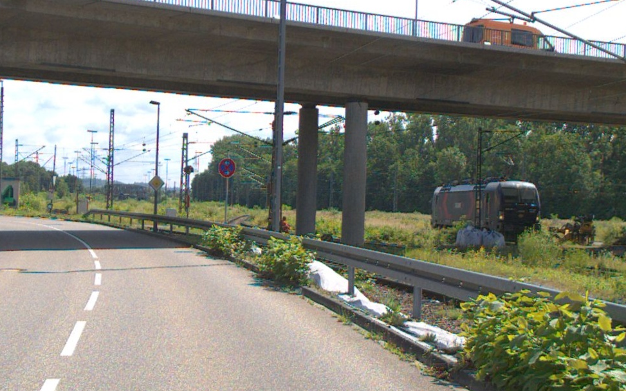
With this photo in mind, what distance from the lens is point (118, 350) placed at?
1063 cm

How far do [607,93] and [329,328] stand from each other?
42623 mm

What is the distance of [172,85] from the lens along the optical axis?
47.9 meters

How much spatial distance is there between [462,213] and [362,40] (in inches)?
973

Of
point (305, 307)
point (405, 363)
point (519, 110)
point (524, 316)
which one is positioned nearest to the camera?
point (524, 316)

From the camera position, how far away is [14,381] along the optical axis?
8.64 m

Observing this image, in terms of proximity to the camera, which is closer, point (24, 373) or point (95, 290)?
point (24, 373)

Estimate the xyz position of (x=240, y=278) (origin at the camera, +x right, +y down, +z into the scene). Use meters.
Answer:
(-1.46, 1.59, 20.73)

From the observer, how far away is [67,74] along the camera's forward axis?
44814mm

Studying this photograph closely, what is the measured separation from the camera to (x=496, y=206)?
6646 cm

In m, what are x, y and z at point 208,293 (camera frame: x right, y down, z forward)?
(-1.73, 1.56, 17.20)

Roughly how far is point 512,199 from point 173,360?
58041 millimetres

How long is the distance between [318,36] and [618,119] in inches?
1079

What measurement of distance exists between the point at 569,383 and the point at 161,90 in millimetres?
43487

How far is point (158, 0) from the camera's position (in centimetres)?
3652

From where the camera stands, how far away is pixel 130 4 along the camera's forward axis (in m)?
34.1

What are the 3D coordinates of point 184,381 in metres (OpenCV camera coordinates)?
(-1.08, 1.50, 8.71)

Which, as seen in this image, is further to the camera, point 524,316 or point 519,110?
point 519,110

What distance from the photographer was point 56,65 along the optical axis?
37.3 metres

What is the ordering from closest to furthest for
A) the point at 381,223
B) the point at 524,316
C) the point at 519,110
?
the point at 524,316 < the point at 519,110 < the point at 381,223

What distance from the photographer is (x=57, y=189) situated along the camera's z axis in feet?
257

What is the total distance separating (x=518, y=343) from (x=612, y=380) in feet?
3.25
